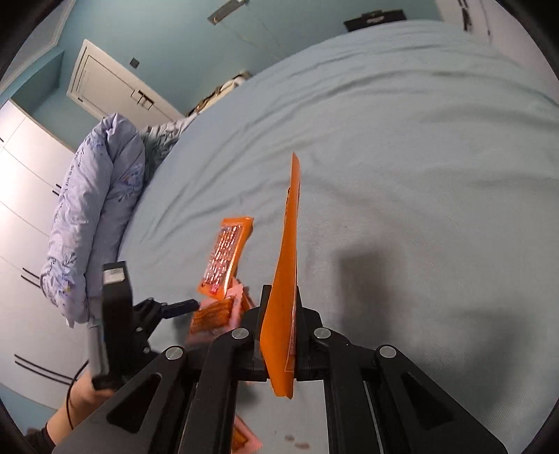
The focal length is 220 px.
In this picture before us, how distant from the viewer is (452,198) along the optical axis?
17.5 centimetres

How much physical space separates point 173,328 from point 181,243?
7.16 inches

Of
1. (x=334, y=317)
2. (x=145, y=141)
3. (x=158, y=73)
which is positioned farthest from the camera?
(x=158, y=73)

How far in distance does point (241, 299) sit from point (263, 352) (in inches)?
7.56

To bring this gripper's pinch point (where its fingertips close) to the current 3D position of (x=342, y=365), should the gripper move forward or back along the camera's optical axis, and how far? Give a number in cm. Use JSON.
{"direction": "back", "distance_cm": 7.0}

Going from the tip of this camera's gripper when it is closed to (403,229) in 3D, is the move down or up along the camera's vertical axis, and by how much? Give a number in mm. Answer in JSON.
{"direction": "up", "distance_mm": 39}

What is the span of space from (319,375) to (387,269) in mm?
155

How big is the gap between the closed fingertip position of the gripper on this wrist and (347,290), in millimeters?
104

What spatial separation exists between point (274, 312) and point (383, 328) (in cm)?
14.7

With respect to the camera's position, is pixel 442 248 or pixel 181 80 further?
pixel 181 80

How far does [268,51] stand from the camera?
122.6 centimetres

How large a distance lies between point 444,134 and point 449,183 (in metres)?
0.083

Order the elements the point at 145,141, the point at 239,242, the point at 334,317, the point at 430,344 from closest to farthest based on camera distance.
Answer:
the point at 430,344 < the point at 334,317 < the point at 239,242 < the point at 145,141

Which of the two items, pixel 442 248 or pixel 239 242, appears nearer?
pixel 442 248

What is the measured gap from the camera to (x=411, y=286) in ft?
0.556

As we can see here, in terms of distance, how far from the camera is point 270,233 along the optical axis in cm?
30.1

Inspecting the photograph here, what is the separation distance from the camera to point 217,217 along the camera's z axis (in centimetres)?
39.7

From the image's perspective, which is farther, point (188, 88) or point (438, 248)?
point (188, 88)

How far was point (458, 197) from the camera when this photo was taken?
0.562 feet

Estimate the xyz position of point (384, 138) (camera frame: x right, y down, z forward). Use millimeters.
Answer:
(149, -132, 263)

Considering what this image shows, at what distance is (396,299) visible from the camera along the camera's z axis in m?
0.173

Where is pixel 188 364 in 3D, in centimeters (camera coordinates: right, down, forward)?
(-3.1, 4.6, 6.2)

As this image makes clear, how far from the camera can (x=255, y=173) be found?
15.50 inches

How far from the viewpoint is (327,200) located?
0.272 metres

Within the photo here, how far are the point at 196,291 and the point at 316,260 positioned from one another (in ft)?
0.678

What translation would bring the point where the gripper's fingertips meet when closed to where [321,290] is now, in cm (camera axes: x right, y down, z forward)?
(4.4, 2.4, 9.2)

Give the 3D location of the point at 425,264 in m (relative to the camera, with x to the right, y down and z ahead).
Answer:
(0.137, 0.030, 0.169)
